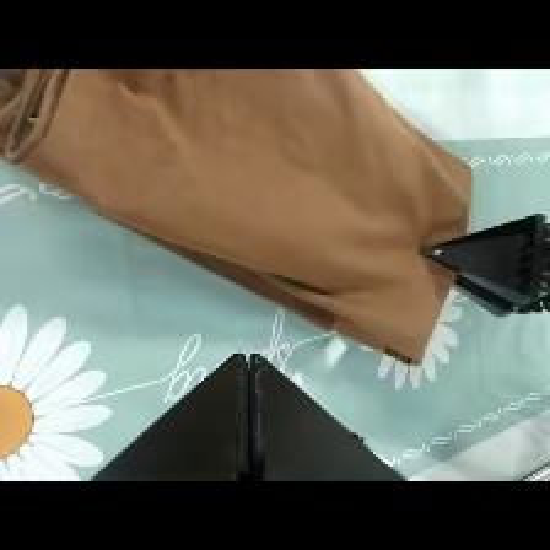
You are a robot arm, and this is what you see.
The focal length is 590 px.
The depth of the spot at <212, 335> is 14.4 inches.
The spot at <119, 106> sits 12.3 inches from the camera.
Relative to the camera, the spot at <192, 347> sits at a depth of 14.1 inches.
